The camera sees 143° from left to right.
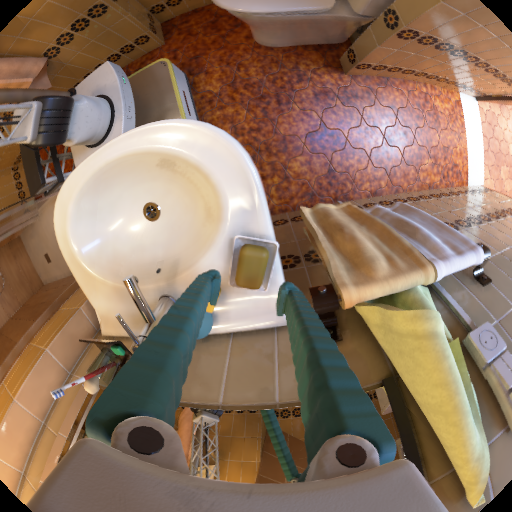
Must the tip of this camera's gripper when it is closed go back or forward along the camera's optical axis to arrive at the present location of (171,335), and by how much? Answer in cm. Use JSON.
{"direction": "back", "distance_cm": 20.2}

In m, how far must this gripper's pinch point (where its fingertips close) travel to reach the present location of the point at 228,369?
0.182

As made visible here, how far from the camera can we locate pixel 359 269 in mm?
389

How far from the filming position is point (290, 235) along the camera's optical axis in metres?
0.842

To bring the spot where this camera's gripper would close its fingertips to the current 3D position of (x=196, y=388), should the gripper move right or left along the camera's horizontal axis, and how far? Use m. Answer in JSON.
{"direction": "left", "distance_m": 0.103}

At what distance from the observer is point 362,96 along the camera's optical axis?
78.3 cm

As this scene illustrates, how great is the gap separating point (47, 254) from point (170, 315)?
244.5 centimetres

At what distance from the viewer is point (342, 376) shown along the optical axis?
0.079 meters

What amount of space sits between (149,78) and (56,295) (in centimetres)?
167.1

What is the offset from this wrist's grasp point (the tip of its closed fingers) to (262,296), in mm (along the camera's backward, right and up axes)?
(-135, 24, -33)

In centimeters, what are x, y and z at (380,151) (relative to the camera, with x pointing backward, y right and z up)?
(-92.5, 72.0, 60.5)

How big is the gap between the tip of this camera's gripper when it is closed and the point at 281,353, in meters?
0.160

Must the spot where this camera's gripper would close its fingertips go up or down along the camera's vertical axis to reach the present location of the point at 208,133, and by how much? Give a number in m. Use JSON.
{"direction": "up", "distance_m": 0.254}

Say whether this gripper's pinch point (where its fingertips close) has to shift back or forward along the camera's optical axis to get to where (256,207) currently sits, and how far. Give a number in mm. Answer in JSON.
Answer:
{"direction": "forward", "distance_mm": 48}

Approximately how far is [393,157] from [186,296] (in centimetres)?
131.9

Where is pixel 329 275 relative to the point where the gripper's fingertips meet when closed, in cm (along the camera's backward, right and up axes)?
(-13.1, 17.2, 1.1)

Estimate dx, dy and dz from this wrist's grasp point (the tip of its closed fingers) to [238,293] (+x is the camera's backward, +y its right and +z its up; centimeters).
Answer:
(-14.0, -2.7, -2.8)

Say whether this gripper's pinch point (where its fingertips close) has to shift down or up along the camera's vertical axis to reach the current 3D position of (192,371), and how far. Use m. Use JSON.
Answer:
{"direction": "down", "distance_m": 0.185}

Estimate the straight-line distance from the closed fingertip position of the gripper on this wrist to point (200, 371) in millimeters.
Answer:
217

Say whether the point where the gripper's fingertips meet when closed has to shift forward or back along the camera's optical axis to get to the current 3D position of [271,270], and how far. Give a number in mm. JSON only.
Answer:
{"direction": "forward", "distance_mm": 92}
